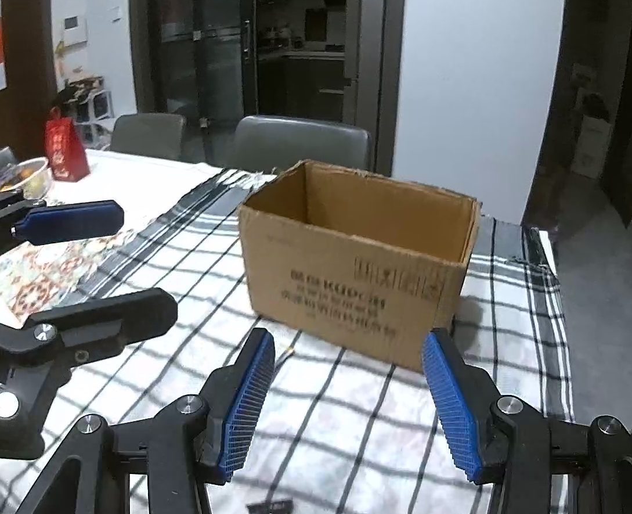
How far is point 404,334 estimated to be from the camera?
1.117 feet

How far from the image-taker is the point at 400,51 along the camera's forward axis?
1.17 m

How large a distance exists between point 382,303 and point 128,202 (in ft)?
2.10

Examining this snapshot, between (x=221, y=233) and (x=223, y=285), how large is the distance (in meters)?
0.14

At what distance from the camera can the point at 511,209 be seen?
1.33 m

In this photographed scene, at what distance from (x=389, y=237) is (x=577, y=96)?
3465 mm

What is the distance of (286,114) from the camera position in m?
3.59

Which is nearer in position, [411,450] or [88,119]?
[411,450]

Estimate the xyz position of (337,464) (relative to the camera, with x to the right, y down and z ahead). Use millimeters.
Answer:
(16, 191, 290)

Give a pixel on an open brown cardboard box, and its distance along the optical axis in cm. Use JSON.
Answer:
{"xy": [350, 281], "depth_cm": 33.6}

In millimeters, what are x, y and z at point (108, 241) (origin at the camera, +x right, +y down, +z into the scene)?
(-394, -24, 596)

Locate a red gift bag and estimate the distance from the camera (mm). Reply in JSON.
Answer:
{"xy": [65, 150], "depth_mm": 795}

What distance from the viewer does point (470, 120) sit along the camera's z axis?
1.21 m

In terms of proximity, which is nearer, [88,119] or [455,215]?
[455,215]

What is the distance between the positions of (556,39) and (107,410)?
60.27 inches

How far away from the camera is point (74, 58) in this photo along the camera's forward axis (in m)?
1.73

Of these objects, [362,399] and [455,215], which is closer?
[362,399]

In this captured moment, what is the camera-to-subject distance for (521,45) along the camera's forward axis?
3.141ft

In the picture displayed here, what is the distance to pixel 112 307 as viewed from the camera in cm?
10.0
